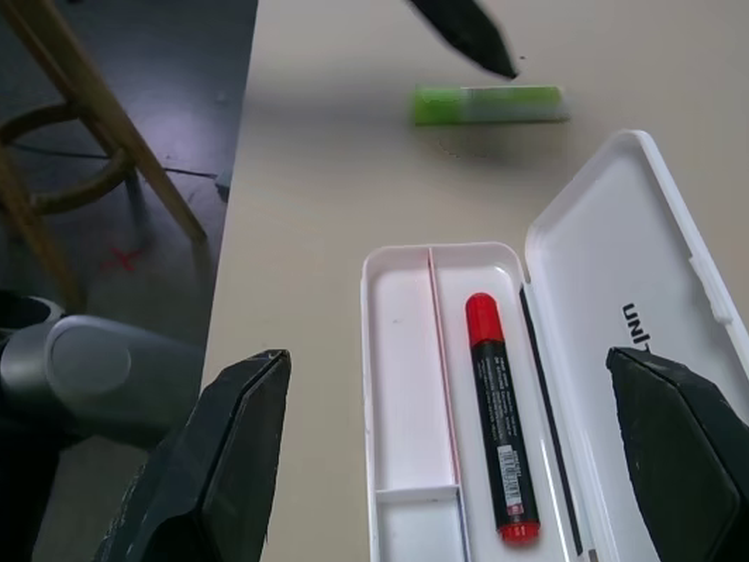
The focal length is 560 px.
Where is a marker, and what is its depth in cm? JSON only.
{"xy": [517, 520], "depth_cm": 22.5}
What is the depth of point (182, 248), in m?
1.264
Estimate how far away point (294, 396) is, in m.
0.266
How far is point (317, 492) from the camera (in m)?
0.242
